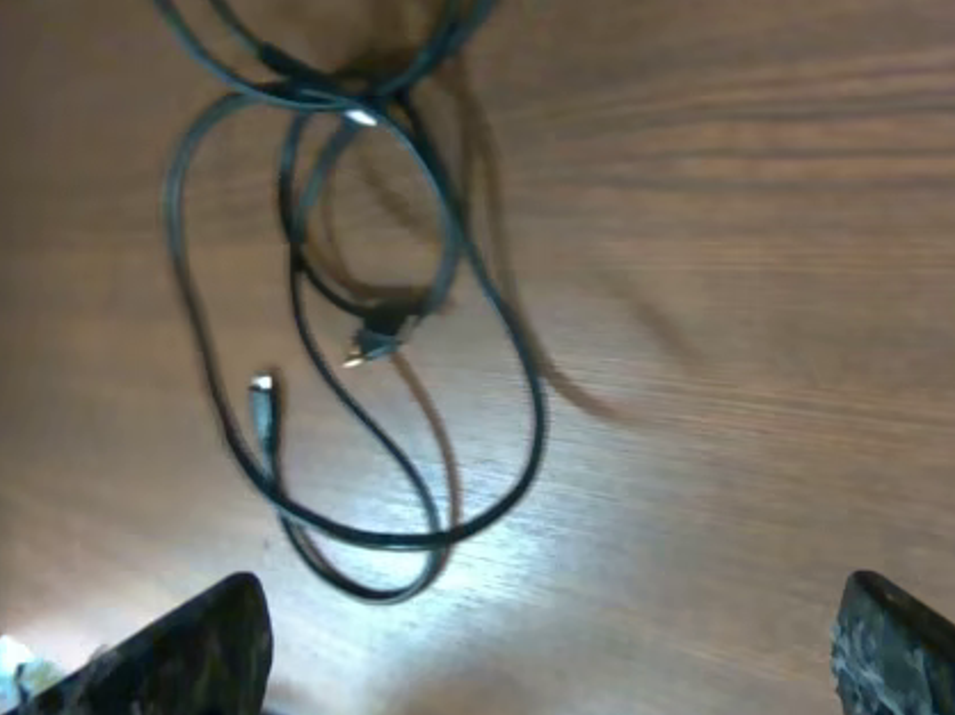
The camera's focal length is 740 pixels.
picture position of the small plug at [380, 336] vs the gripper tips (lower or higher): Higher
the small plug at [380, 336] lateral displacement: Left 3 inches
